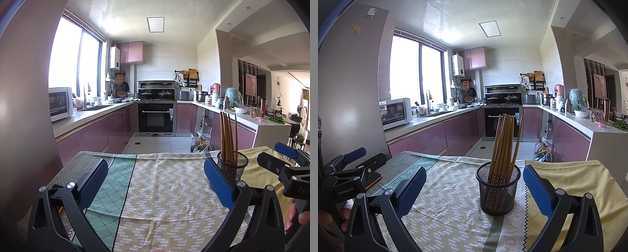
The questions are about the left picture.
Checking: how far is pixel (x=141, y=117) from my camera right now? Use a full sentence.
Pixel (x=141, y=117) lies at roughly 253.2 centimetres from the camera.
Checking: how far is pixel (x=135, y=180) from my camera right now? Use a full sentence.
Pixel (x=135, y=180) lies at roughly 31.7 centimetres from the camera.
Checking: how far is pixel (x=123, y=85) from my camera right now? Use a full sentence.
Pixel (x=123, y=85) lies at roughly 274.4 centimetres from the camera.
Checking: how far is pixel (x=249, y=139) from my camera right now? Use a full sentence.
Pixel (x=249, y=139) lies at roughly 67.7 centimetres from the camera.
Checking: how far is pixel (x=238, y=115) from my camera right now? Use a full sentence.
Pixel (x=238, y=115) lies at roughly 87.9 centimetres from the camera.
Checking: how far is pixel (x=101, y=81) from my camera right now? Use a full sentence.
Pixel (x=101, y=81) lies at roughly 216.6 centimetres from the camera.
